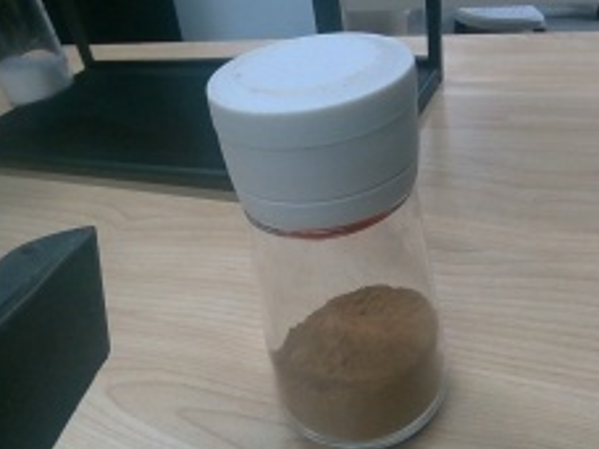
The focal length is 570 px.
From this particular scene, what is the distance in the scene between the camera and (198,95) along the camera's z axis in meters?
0.531

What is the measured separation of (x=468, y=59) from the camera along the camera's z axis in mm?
513

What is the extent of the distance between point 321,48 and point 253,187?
0.137 ft

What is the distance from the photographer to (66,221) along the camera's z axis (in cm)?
39.6

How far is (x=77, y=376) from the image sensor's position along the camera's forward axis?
8.6 centimetres

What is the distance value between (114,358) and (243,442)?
8.6 centimetres

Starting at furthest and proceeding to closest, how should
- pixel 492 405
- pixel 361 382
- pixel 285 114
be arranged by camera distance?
pixel 492 405, pixel 361 382, pixel 285 114

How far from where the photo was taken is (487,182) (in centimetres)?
33.9

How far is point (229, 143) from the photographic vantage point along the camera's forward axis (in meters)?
0.143

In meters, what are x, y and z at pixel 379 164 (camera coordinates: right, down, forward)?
(0.020, -0.015, 0.138)

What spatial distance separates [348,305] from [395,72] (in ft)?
0.221

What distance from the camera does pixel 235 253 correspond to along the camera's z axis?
327 mm

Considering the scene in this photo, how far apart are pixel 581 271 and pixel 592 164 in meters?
0.103

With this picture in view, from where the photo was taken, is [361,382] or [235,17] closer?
[361,382]

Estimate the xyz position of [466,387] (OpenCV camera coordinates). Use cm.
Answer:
(6.5, 6.3, 22.3)

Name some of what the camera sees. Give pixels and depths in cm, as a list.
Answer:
- little white powder [27, 72]: 48.7 cm

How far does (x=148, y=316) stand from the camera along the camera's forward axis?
0.294 meters

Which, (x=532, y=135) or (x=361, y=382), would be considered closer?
(x=361, y=382)
